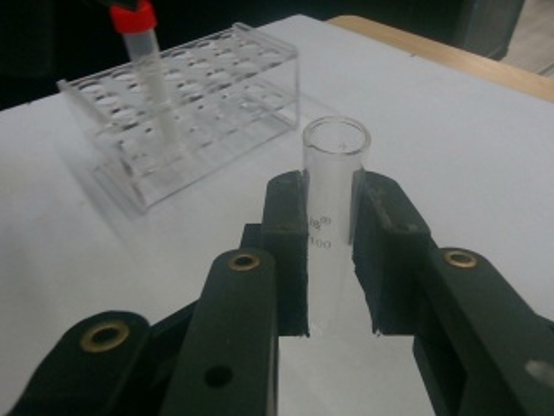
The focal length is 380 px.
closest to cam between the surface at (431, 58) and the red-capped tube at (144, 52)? the red-capped tube at (144, 52)
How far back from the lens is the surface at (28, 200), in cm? roughly 29.2 centimeters
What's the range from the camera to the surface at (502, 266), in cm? roughly 22.2 centimeters
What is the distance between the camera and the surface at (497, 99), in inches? roughly 14.1 inches
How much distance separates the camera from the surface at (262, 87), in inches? roughly 12.0 inches
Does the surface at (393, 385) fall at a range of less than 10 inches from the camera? yep
